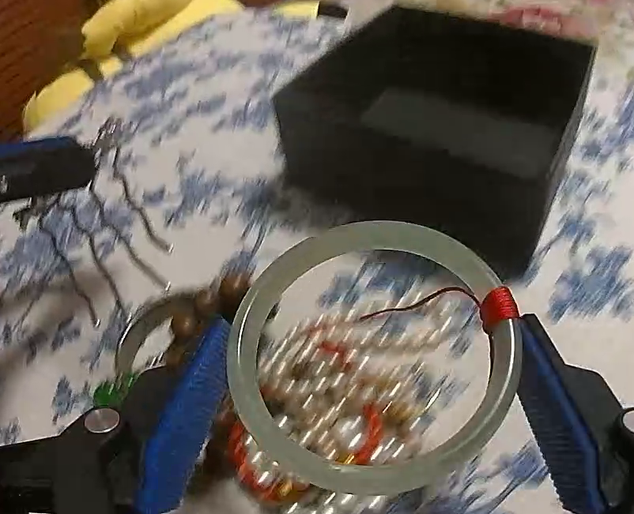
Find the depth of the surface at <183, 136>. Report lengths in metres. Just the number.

0.306

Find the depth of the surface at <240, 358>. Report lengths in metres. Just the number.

0.115

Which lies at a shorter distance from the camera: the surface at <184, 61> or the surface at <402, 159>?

surface at <402, 159>

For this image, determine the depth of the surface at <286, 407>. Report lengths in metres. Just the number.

0.163

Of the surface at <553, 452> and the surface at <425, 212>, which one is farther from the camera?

surface at <425, 212>

